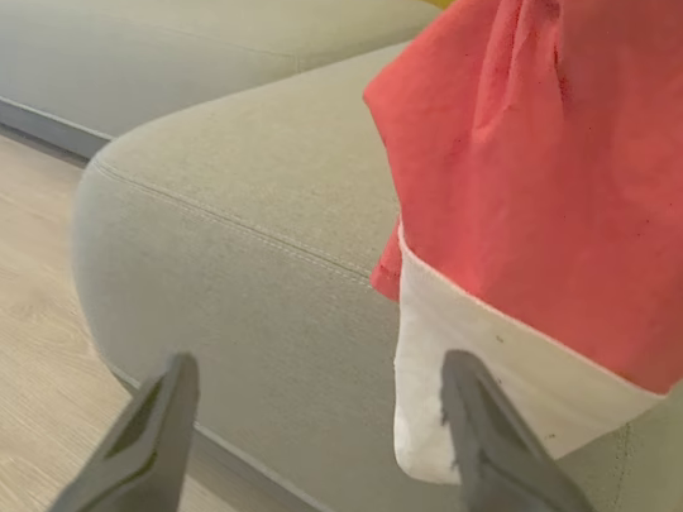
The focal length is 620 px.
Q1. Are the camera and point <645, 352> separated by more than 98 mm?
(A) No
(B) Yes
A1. B

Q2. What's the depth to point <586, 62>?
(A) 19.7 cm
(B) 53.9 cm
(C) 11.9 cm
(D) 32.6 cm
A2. A

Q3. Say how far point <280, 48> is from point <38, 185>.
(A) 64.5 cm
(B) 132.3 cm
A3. A

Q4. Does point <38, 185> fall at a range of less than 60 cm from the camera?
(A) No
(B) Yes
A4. A

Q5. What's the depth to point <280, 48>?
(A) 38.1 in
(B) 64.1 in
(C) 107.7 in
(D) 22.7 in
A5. A

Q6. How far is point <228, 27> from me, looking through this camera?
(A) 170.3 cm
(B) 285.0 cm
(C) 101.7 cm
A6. C

